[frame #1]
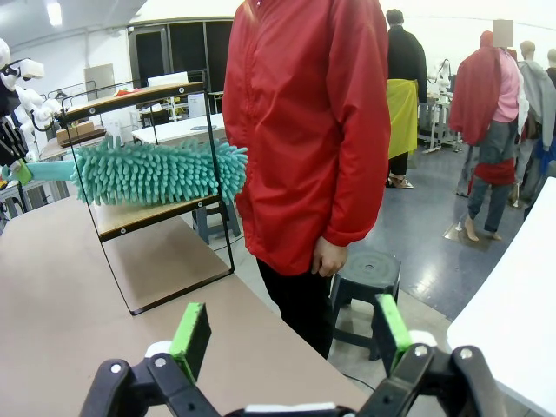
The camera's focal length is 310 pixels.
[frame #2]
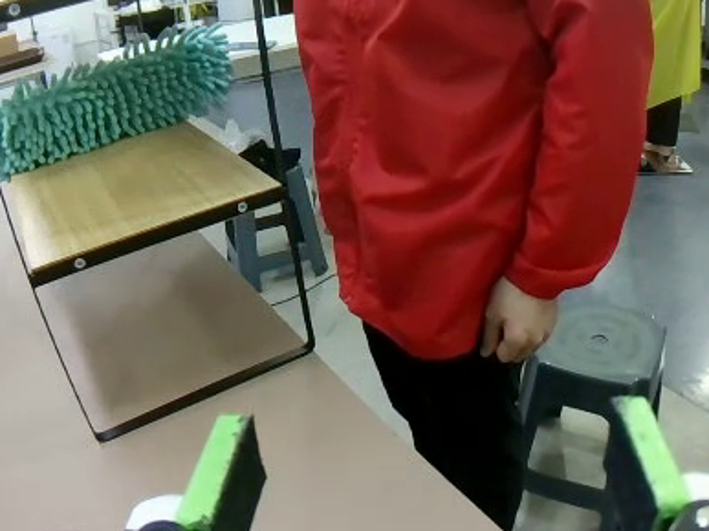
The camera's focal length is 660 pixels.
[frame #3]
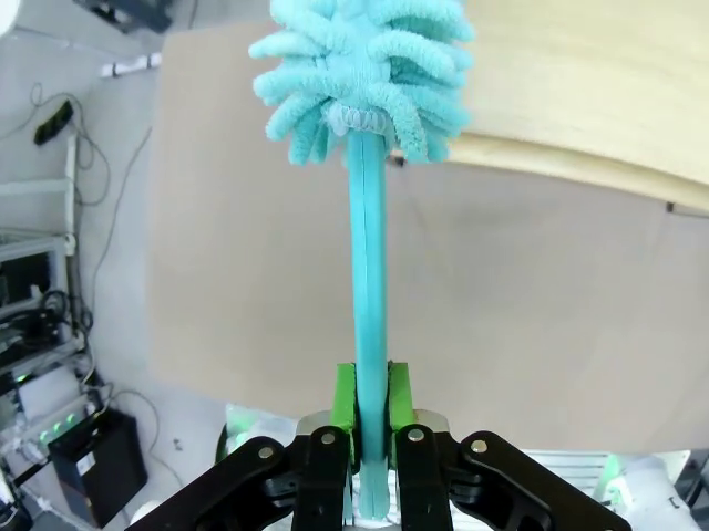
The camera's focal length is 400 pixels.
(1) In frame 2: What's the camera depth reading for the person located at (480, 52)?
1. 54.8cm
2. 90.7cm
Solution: 1. 54.8cm
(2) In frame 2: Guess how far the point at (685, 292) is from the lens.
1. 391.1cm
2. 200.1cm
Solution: 2. 200.1cm
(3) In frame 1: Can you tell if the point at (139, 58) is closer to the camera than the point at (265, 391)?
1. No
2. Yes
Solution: 1. No
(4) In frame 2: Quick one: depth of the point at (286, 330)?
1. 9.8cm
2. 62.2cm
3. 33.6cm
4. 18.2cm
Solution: 2. 62.2cm
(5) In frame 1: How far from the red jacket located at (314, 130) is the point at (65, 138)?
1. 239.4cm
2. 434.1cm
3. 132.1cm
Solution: 1. 239.4cm
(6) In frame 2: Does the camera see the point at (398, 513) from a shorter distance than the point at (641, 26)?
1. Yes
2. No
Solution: 1. Yes
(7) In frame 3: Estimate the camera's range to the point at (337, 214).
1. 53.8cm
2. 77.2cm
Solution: 1. 53.8cm
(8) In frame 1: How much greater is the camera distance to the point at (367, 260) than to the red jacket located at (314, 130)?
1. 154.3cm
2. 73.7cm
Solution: 2. 73.7cm
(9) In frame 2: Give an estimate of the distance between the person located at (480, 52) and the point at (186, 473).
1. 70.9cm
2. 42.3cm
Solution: 2. 42.3cm
